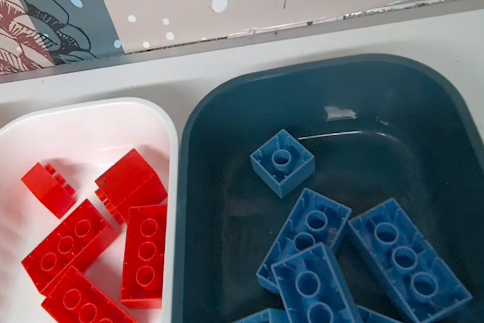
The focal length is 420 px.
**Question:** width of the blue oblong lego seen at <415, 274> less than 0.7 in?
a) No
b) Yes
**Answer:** a) No

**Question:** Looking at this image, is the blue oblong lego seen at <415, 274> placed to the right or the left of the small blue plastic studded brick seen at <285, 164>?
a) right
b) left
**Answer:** a) right

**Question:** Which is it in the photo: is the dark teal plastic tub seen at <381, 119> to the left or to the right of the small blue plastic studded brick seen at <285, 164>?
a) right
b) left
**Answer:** a) right

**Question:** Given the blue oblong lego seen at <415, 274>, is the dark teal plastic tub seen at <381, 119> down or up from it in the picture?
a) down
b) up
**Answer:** b) up

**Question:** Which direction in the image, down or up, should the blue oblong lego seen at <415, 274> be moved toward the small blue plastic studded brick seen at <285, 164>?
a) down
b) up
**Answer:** b) up

